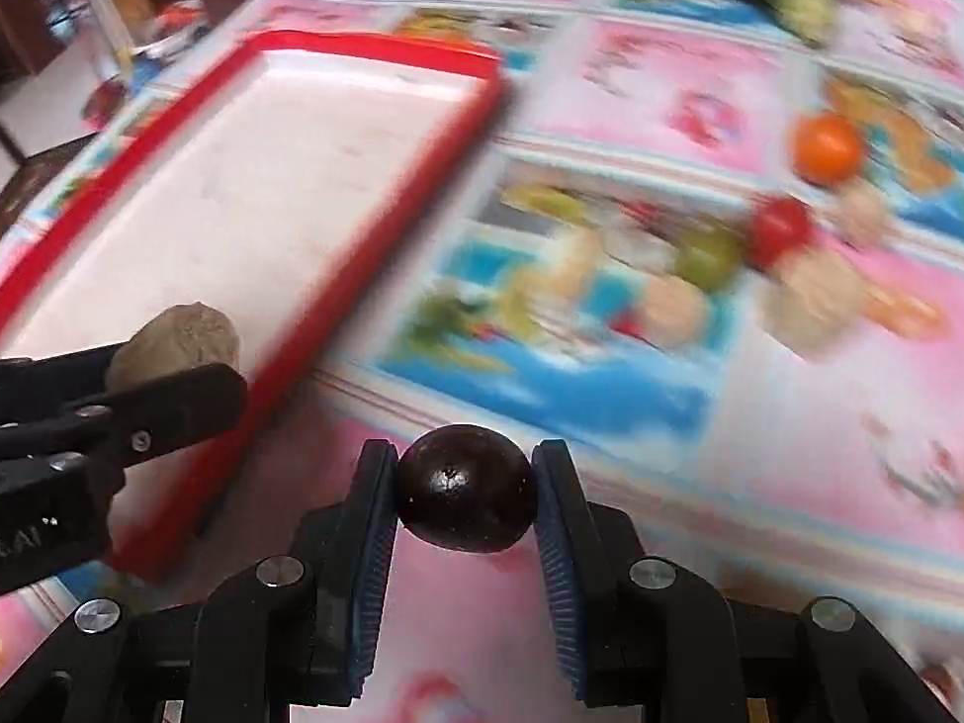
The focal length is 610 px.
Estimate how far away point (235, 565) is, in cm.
19.0
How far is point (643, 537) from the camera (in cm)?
17.3
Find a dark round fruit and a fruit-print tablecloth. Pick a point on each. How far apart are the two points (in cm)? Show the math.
Dark round fruit: at (463, 497), depth ≈ 10.6 cm
Fruit-print tablecloth: at (955, 390), depth ≈ 17.1 cm
Gap across the image ≈ 18.8 cm
Depth gap = 17.1 − 10.6 = 6.5 cm
Total distance = √(gap across the image² + depth gap²) = √(18.8² + 6.5²) = 19.9 cm
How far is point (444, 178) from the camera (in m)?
0.29
